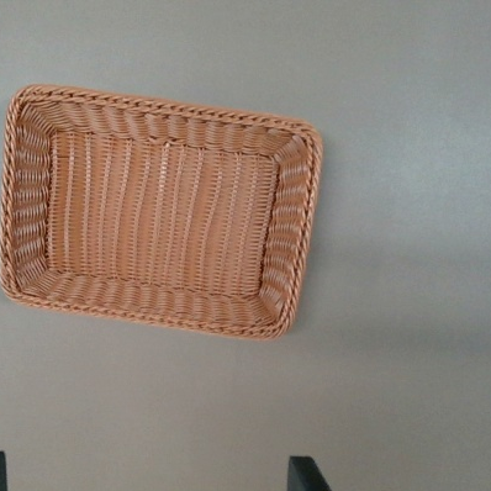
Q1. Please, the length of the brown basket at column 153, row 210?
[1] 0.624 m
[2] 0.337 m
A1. [2]

